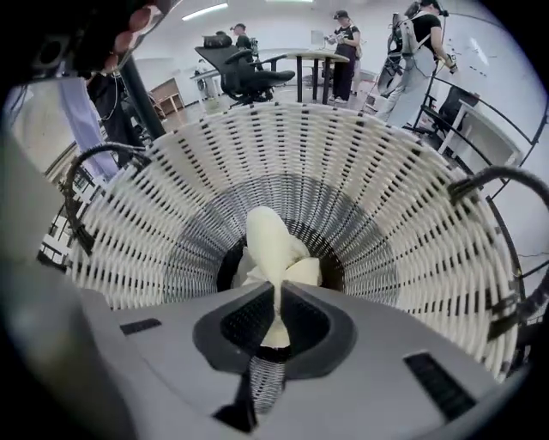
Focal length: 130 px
### Estimate the extra distance from the camera to the spot at 194,216 compared with the spot at 361,115. Use cm. Roughly is fine. Answer in JSON.
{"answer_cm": 9}

### Please report the distance between the lens and the spot at 159,223. Use cm. Roughly is fine. Answer in JSON.
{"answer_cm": 16}

### Work out which of the spot at 284,216 and the spot at 164,216 is closer to the camera. Answer in JSON.
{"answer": "spot at 164,216"}

### The spot at 194,245 and the spot at 397,188: which is further from the camera? Answer in JSON.
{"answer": "spot at 194,245"}

### Next, the distance between the spot at 361,115 and the spot at 159,223. Use cm. Roughly is fine. Answer in JSON.
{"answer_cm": 32}

